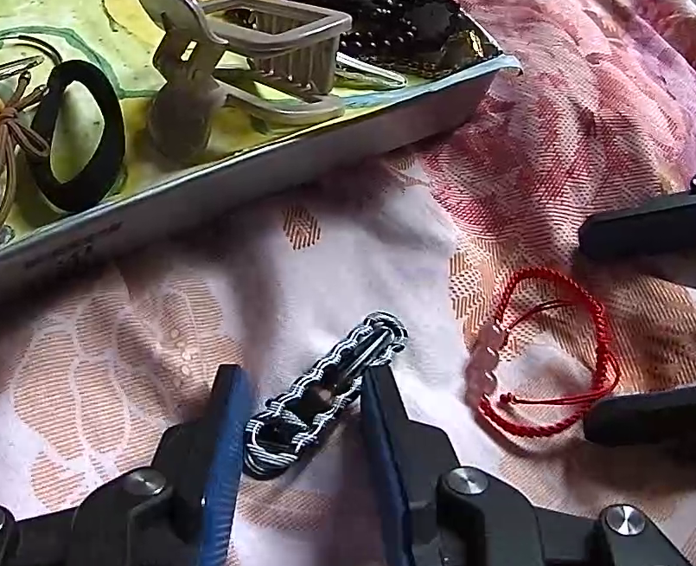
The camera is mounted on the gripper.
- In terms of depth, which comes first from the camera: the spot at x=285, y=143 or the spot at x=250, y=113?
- The nearer one is the spot at x=285, y=143.
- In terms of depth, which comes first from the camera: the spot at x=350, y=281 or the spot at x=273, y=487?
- The nearer one is the spot at x=273, y=487.
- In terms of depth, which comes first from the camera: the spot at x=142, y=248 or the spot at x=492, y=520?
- The nearer one is the spot at x=492, y=520.
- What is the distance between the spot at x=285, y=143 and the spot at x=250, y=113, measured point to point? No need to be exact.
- Estimated: 3 cm.
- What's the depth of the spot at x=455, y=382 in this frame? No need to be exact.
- 14 cm or so.
